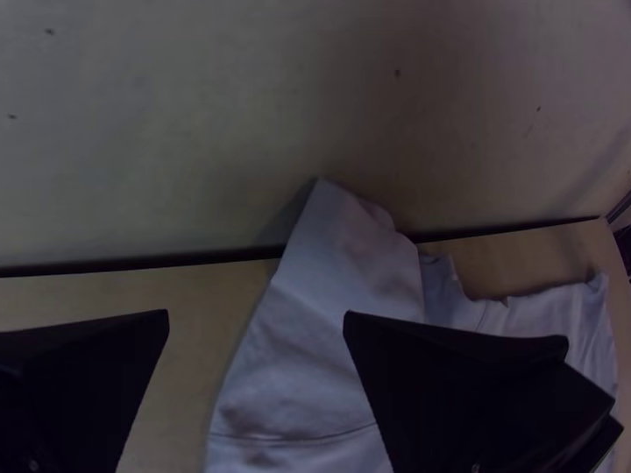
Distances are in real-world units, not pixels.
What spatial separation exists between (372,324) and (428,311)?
0.173 meters

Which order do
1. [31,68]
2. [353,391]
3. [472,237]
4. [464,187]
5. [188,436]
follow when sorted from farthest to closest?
1. [472,237]
2. [464,187]
3. [353,391]
4. [188,436]
5. [31,68]

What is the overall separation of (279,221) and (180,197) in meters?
0.077

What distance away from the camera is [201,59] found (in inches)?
4.11

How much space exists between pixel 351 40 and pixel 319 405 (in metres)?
0.215

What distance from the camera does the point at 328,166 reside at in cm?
18.7

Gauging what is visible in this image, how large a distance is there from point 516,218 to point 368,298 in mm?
267

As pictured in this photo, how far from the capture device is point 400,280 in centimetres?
22.4

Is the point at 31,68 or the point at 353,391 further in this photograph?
the point at 353,391

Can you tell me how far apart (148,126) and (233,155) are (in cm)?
5.0

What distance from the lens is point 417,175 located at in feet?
0.710

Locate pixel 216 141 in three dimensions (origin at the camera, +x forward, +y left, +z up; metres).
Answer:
(0.146, 0.050, 0.050)

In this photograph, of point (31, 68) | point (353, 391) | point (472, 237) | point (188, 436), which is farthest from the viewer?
point (472, 237)

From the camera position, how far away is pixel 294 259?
0.708 feet

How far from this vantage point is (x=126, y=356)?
65 mm

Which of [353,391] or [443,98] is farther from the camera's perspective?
[353,391]

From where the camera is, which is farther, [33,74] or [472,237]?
[472,237]

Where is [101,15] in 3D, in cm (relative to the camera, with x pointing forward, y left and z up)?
(6.9, 7.5, 8.6)

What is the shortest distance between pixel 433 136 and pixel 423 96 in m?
0.036

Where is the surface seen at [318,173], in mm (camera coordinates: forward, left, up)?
(191, -3, 40)

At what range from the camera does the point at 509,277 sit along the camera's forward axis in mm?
291

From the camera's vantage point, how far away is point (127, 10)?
0.073m

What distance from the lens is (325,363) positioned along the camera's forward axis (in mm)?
201
